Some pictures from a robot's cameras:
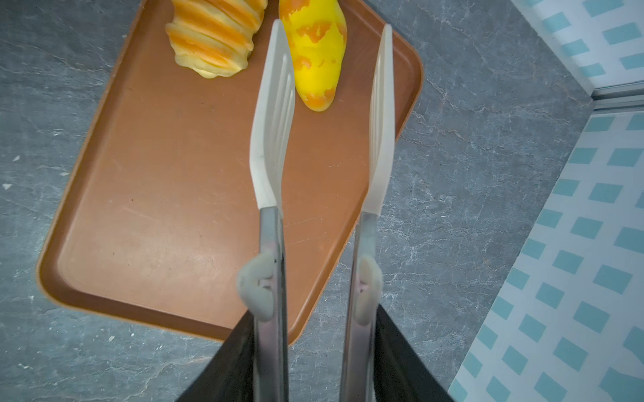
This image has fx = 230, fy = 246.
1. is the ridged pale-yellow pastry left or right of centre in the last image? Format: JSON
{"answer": "left"}
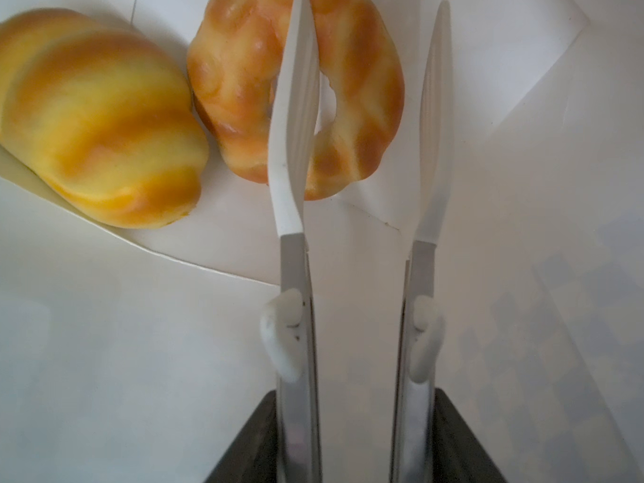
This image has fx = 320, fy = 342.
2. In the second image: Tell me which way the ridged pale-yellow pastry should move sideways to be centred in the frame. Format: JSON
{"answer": "right"}
